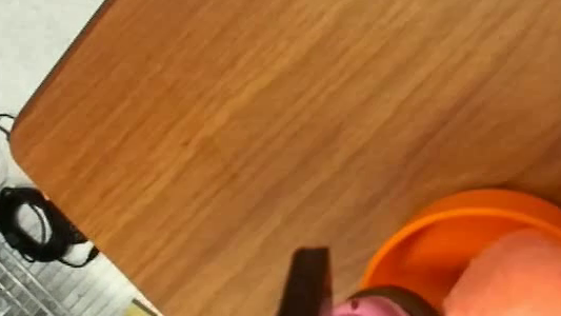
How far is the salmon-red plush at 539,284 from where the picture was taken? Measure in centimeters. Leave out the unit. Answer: 21.1
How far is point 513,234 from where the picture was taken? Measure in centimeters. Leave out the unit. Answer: 22.2
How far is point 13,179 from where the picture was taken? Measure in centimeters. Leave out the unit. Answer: 140.0
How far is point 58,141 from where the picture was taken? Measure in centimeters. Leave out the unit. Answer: 32.7
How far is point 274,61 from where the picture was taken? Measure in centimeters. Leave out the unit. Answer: 27.4
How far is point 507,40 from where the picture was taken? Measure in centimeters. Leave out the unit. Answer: 23.6
